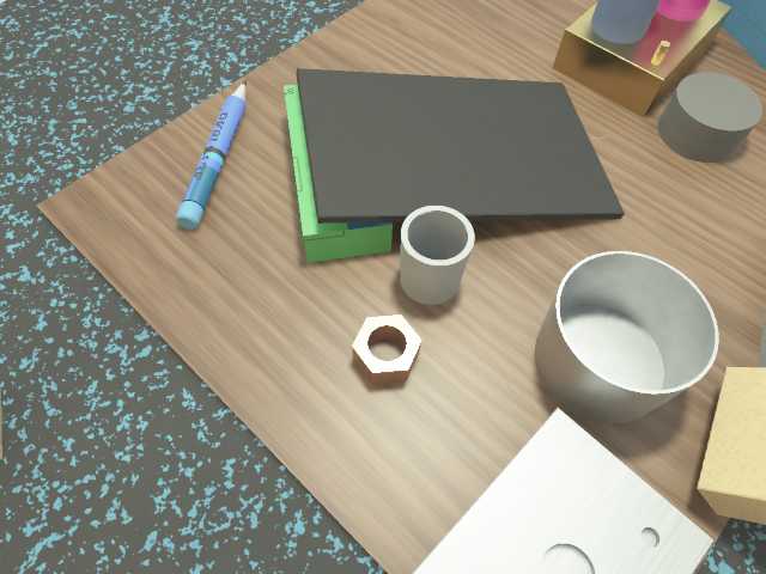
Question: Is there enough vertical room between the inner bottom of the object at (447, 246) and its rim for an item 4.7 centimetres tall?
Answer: Nope.

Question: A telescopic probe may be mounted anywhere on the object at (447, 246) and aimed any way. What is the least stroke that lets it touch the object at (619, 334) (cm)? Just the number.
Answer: 3.8

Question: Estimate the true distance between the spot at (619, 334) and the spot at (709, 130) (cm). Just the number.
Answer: 12.6

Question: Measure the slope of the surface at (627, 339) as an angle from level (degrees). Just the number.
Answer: 0

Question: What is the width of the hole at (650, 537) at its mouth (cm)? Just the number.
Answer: 0.7

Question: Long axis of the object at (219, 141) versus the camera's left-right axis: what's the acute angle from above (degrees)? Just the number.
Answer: 81

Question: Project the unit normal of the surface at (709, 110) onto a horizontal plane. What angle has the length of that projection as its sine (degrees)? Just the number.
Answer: 0

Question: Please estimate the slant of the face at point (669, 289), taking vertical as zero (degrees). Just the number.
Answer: 2

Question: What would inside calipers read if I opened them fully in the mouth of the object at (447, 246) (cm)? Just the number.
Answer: 2.6

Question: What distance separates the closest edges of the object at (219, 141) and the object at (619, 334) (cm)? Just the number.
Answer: 16.9

